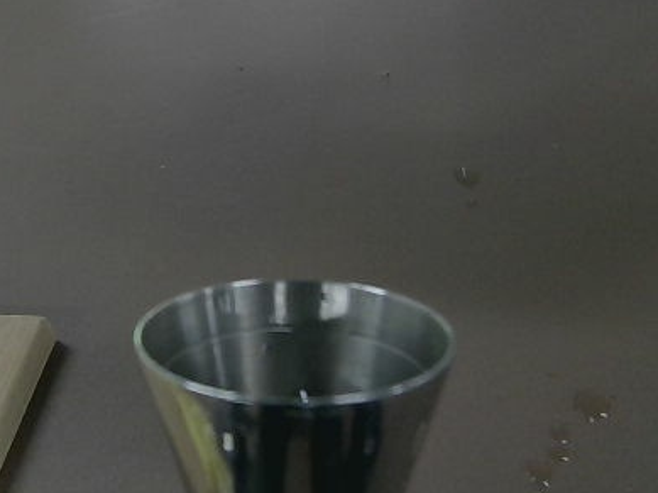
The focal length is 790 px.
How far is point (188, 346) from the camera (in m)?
0.14
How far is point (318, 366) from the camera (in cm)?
14.6
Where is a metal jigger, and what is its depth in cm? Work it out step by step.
Position in the image: (273, 451)
Edges: (169, 434), (423, 434)
Apparent span = 423 - 169 = 254 px
Actual span ≈ 3.8 cm
Depth = focal length * actual span / apparent span = 790 * 3.8 / 254 = 11.8 cm
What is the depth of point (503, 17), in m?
0.51
